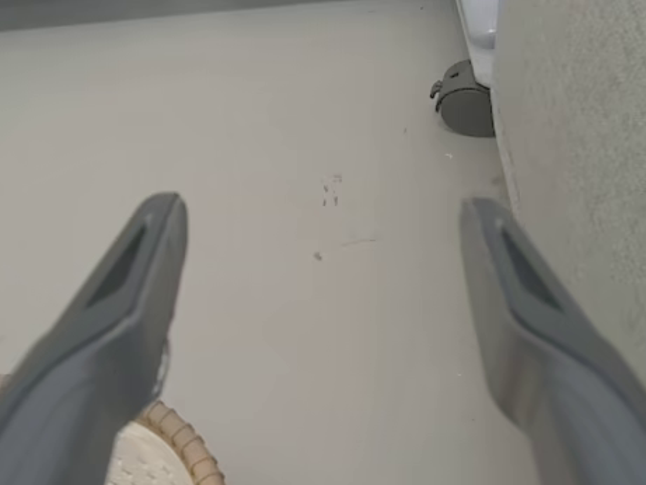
Query: Which is more close to camera, the point at x=484, y=13 or the point at x=334, y=346? Answer in JSON.
Result: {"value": "point at x=334, y=346"}
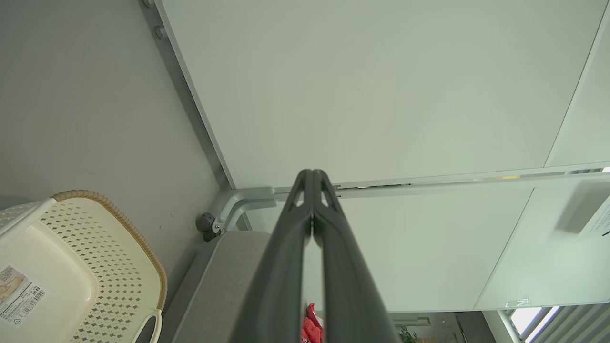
Query: Which is more close to camera, the point at x=330, y=15 or the point at x=448, y=196? Answer in JSON.
Result: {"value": "point at x=330, y=15"}
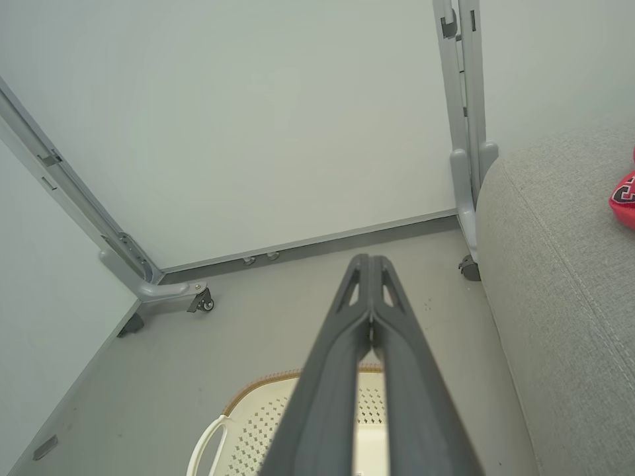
Query: Which is more close to camera, the point at x=392, y=112 or the point at x=540, y=441? Answer in JSON.
Result: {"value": "point at x=540, y=441"}
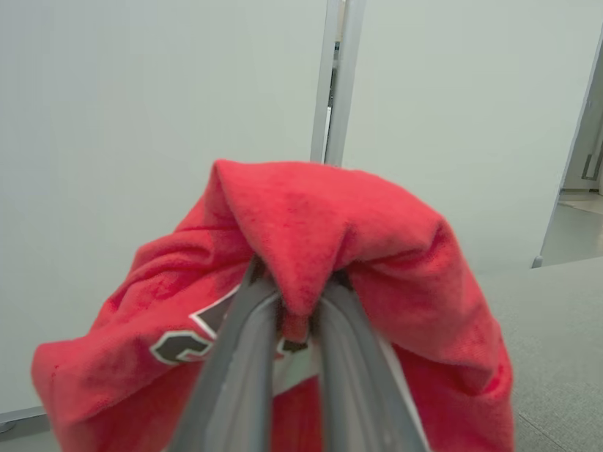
Query: Which is more close to camera, the point at x=599, y=108 or the point at x=332, y=201? Answer in JSON.
Result: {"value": "point at x=332, y=201"}
